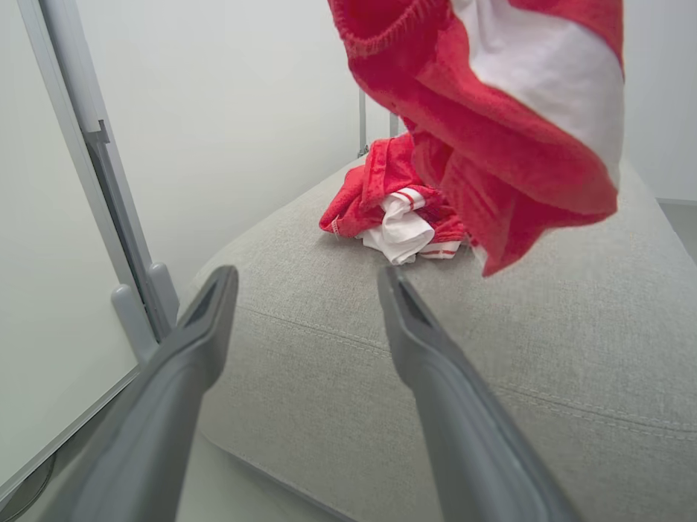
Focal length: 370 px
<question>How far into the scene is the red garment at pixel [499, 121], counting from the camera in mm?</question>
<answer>177</answer>
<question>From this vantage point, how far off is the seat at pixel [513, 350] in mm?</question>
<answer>288</answer>
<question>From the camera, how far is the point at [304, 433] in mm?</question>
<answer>362</answer>
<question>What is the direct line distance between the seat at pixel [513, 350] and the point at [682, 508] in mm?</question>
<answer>133</answer>
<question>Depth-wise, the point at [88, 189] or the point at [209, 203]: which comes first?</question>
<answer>point at [88, 189]</answer>
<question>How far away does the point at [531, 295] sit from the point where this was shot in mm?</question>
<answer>324</answer>
